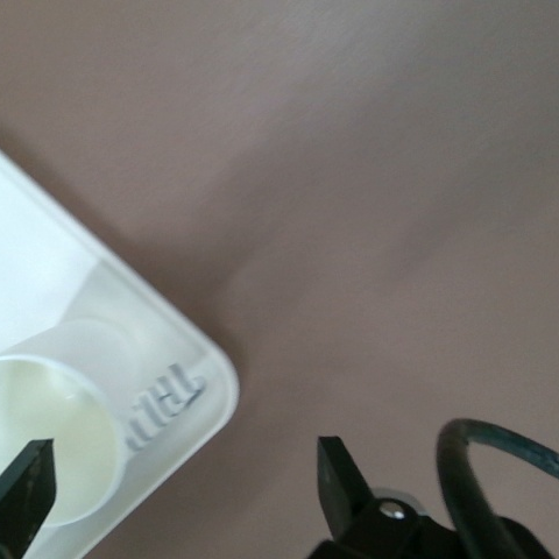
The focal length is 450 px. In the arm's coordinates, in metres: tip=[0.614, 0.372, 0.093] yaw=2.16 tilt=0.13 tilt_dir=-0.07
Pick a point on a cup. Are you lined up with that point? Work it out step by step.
Cup: pixel (62, 387)
Where the gripper would land: (207, 353)
Gap right in the image ≈ -0.085 m
Gap up in the image ≈ -0.023 m
Image right, in the arm's axes = (cos(yaw), sin(yaw)) = (cos(2.16), sin(2.16)) = (-0.556, 0.831)
Image up, in the arm's axes = (-sin(yaw), cos(yaw)) = (-0.831, -0.556)
Move = gap right * image right + gap up * image up = -0.085 * (-0.556, 0.831) + (-0.023) * (-0.831, -0.556) = (0.066, -0.058) m
Goal = tip + move = (0.614, 0.372) + (0.066, -0.058) = (0.680, 0.314) m
Distance to move = sqrt(0.066^2 + (-0.058)^2) = 0.088 m
Lined up (within 0.02 m)? 0.088 >= 0.02, so no
